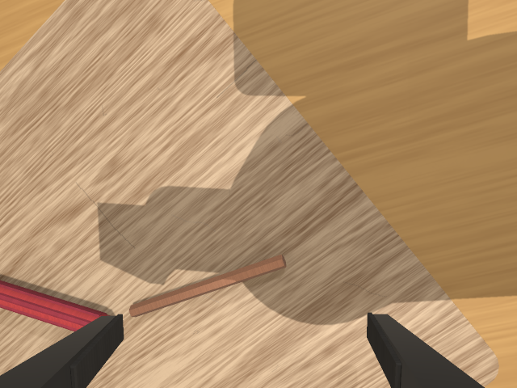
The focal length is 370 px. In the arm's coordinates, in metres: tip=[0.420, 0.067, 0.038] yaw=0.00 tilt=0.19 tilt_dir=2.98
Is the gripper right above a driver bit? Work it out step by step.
Driver bit: pixel (208, 285)
Spot straight below the gripper: (264, 293)
Error right in the picture ≈ -0.024 m
Error up in the picture ≈ 0.004 m
Picture right, in the arm's axes = (cos(yaw), sin(yaw)) = (cos(0.00), sin(0.00)) = (1.000, 0.000)
Picture up, in the arm's axes = (-sin(yaw), cos(yaw)) = (0.000, 1.000)
Move = error right * picture right + error up * picture up = -0.024 * (1.000, 0.000) + 0.004 * (0.000, 1.000) = (-0.024, 0.004) m
Target = tip + move = (0.420, 0.067) + (-0.024, 0.004) = (0.396, 0.071) m
Distance to move = sqrt((-0.024)^2 + 0.004^2) = 0.024 m
Lined up (within 0.02 m)? 0.024 >= 0.02, so no
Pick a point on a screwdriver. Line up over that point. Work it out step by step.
Screwdriver: pixel (27, 301)
Spot straight below the gripper: (264, 293)
Error right in the picture ≈ -0.112 m
Error up in the picture ≈ -0.007 m
Picture right, in the arm's axes = (cos(yaw), sin(yaw)) = (cos(0.00), sin(0.00)) = (1.000, 0.000)
Picture up, in the arm's axes = (-sin(yaw), cos(yaw)) = (0.000, 1.000)
Move = error right * picture right + error up * picture up = -0.112 * (1.000, 0.000) + (-0.007) * (0.000, 1.000) = (-0.112, -0.007) m
Target = tip + move = (0.420, 0.067) + (-0.112, -0.007) = (0.308, 0.060) m
Distance to move = sqrt((-0.112)^2 + (-0.007)^2) = 0.112 m
Already lined up (within 0.02 m)? 0.112 >= 0.02, so no
